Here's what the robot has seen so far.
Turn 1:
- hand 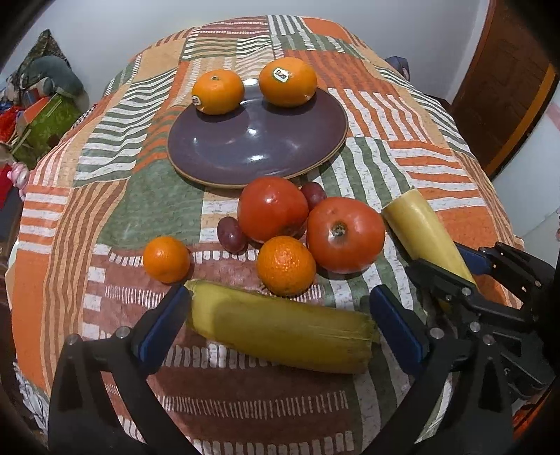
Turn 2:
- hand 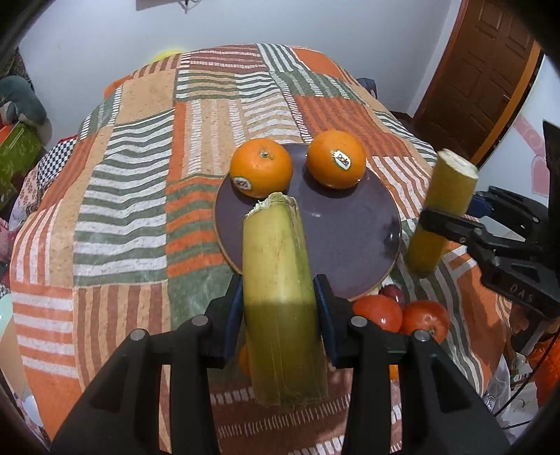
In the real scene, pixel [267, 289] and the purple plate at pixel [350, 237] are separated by 5.6in, point to point.
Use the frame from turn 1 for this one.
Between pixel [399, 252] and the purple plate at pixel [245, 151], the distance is 6.5in.
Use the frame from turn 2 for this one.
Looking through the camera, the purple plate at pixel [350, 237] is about 8.3in away.
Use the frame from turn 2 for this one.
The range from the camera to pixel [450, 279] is 7.4in.
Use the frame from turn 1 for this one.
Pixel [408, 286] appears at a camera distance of 5.2in.
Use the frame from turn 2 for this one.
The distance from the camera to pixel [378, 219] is 8.7in.
